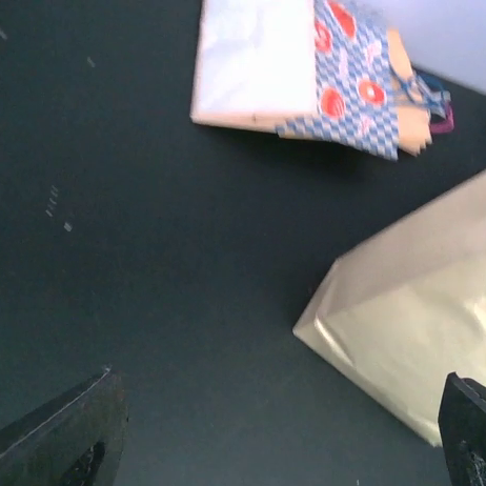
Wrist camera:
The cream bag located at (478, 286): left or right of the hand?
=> Right for the cream bag located at (478, 286).
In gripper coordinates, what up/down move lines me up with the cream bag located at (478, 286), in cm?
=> Move 4.7 cm down.
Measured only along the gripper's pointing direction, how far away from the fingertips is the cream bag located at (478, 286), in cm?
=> That'd be 13.6 cm.
